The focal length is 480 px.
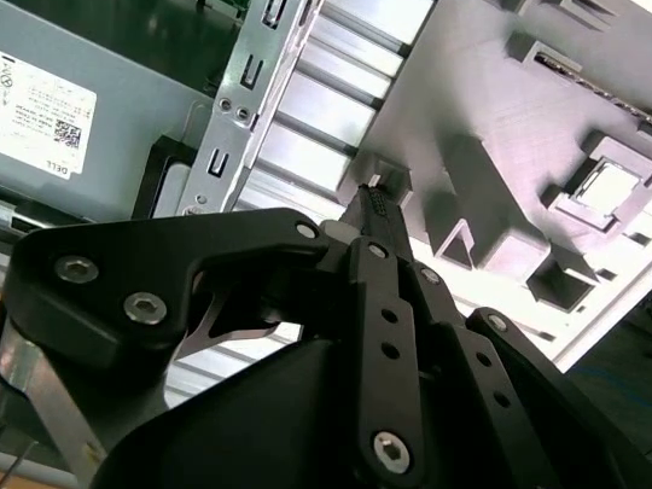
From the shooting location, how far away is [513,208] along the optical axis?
0.245 metres

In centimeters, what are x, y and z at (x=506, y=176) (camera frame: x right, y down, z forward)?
(13.5, -5.1, 35.5)

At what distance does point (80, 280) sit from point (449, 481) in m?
0.066

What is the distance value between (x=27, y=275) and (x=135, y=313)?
1.7cm

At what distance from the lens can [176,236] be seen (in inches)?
3.78

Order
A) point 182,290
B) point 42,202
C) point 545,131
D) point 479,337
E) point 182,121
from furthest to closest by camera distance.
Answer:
1. point 545,131
2. point 42,202
3. point 182,121
4. point 479,337
5. point 182,290

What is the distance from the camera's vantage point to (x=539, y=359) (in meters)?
0.113

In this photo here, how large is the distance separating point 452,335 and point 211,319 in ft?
0.170

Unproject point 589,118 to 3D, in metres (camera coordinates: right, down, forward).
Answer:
(0.185, -0.088, 0.329)

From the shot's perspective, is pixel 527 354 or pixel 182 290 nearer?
pixel 182 290

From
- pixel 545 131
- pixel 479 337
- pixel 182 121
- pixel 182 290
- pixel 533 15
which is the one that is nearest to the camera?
pixel 182 290

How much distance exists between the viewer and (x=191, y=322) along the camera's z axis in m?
0.099

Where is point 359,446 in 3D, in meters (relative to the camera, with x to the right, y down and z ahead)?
(0.005, 0.027, 0.064)

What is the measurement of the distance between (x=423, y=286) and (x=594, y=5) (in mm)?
253

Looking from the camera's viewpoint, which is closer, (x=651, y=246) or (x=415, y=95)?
(x=415, y=95)

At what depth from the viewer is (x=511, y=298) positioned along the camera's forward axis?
0.425 meters

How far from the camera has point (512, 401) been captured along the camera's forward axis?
0.287 feet

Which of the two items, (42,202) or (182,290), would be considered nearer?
(182,290)

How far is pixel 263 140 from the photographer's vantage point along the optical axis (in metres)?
0.354

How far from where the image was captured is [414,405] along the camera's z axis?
0.076m

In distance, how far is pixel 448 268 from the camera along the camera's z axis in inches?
16.15

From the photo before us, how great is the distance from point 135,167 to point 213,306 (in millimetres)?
122

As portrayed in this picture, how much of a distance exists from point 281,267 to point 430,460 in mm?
55
